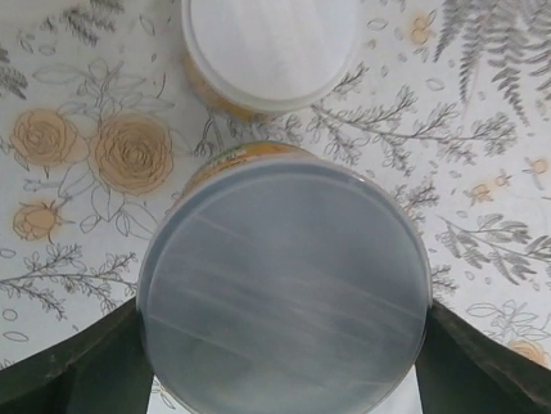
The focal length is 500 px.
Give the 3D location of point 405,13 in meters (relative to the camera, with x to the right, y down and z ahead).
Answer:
(0.069, -0.102, 0.268)

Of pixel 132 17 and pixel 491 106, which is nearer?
pixel 132 17

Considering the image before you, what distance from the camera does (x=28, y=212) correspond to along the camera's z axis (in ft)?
0.79

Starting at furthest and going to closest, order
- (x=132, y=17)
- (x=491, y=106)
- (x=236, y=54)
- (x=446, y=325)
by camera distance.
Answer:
(x=491, y=106), (x=132, y=17), (x=236, y=54), (x=446, y=325)

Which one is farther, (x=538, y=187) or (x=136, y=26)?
(x=538, y=187)

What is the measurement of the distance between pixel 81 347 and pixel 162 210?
0.16 meters

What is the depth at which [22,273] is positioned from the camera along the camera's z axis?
0.24 meters

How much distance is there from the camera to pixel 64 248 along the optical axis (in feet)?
0.80

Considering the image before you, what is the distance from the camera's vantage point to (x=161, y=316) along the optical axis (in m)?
0.12

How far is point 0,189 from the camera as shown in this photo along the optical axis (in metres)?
0.24

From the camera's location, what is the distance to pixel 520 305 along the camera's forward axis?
11.64 inches

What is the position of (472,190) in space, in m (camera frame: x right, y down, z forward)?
(0.113, -0.009, 0.284)

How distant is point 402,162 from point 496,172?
0.06 metres

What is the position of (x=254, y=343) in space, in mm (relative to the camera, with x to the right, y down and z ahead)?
(-5, 34, 124)

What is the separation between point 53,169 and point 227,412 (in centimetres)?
16.4

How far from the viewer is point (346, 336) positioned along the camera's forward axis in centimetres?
12.5

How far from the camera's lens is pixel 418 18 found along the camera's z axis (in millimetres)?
270

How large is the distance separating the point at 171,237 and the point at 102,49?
0.16 metres

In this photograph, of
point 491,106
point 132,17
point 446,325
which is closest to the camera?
point 446,325

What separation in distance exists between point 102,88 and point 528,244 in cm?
25.2

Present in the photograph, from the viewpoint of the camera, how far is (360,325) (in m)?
0.12

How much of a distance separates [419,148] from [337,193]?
170mm

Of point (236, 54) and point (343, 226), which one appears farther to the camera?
point (236, 54)
